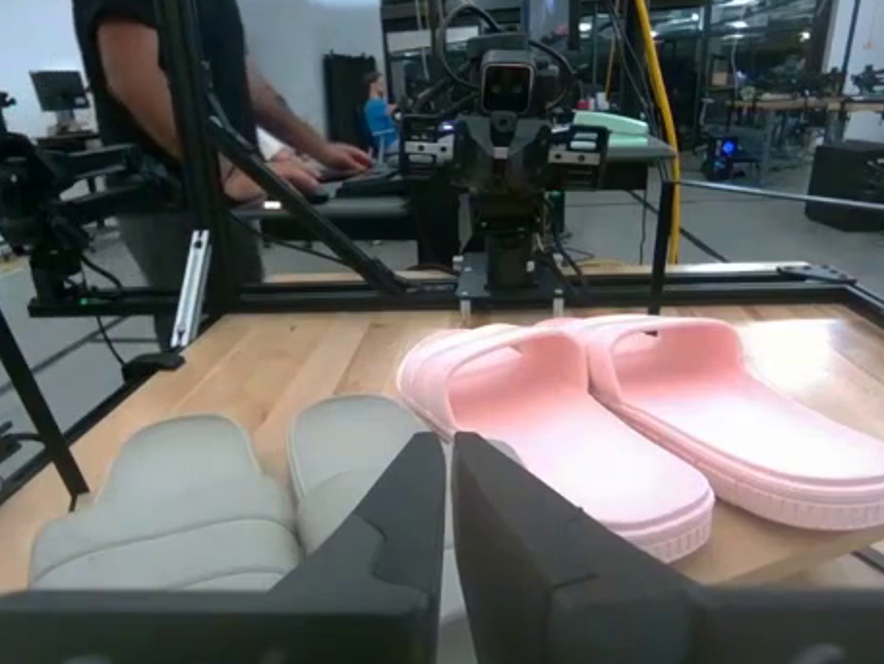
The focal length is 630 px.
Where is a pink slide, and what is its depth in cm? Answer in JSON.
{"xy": [795, 467], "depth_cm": 28.4}
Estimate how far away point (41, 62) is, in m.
5.366
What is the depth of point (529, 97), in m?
0.567
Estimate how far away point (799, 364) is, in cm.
56.2
